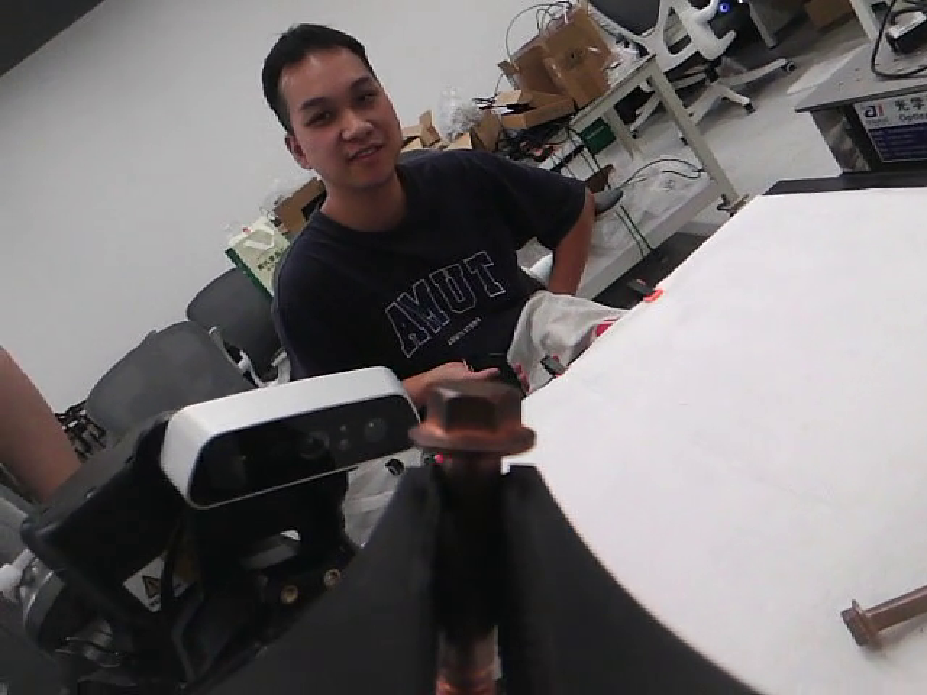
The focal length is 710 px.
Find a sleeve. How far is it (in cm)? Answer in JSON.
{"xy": [539, 201], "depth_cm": 127.0}
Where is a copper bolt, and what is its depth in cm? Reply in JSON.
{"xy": [863, 621], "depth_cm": 31.0}
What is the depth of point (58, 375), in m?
3.505
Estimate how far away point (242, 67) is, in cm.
350.6
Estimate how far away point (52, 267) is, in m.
3.446
